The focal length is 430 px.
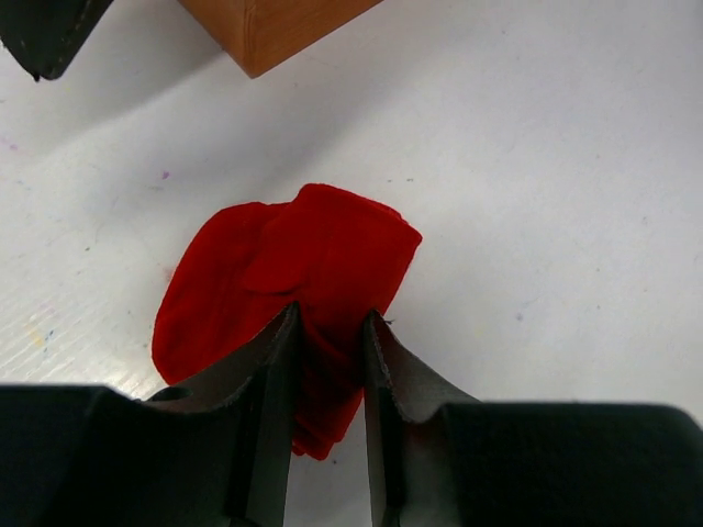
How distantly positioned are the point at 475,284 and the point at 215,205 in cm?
11.7

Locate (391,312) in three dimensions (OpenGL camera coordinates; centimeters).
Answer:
(1.8, -1.9, -18.0)

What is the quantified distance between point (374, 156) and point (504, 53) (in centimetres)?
10.9

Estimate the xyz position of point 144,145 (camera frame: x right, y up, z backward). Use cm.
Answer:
(-8.4, 4.9, -17.5)

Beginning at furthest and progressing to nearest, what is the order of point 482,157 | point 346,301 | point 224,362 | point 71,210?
point 482,157 > point 71,210 > point 346,301 > point 224,362

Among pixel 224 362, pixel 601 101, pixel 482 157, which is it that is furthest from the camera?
pixel 601 101

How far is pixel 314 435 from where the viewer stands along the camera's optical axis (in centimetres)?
13.8

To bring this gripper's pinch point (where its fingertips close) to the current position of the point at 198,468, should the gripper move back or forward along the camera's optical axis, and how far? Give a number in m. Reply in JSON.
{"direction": "back", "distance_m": 0.095}

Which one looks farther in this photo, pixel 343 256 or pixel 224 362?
pixel 343 256

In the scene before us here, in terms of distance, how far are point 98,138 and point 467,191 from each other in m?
0.16

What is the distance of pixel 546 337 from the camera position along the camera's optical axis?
195mm

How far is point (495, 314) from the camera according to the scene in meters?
0.19

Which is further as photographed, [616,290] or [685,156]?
[685,156]

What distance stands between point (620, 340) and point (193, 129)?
219 millimetres

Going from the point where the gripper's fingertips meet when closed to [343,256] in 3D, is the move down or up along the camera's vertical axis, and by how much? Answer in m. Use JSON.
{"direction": "up", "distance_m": 0.021}

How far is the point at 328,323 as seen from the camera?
5.45 inches

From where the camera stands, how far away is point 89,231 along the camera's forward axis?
16.1 cm

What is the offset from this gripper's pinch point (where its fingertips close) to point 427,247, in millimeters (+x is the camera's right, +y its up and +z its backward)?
(41, 26, -44)

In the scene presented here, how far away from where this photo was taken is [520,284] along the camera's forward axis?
0.20 m

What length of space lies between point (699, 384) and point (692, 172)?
0.402ft

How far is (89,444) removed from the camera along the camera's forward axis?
35mm

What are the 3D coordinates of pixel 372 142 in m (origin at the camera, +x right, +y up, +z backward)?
(0.011, 0.058, -0.201)

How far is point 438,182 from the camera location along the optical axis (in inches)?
8.01

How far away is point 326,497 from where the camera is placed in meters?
0.16

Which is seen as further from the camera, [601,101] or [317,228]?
[601,101]

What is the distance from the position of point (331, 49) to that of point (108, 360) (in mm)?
169

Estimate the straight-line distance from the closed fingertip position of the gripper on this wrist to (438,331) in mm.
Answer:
56
